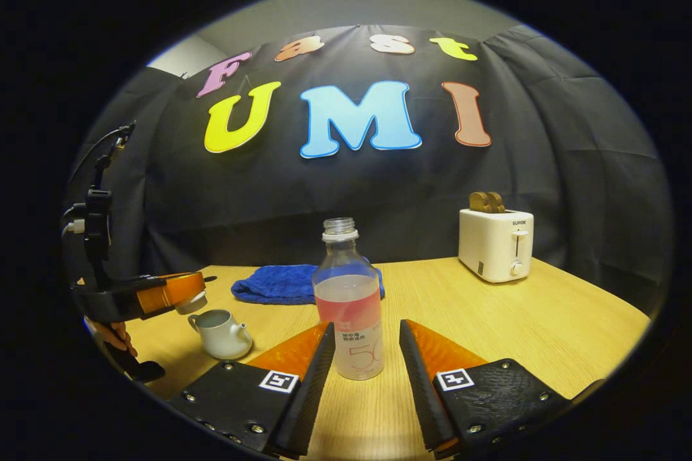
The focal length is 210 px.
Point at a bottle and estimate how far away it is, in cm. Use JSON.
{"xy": [346, 276], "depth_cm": 13.8}
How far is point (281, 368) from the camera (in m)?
0.075
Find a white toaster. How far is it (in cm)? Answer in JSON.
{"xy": [494, 232], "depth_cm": 32.7}
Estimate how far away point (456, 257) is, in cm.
57.2
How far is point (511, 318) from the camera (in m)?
0.224
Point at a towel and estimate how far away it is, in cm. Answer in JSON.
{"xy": [277, 285], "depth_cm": 37.5}
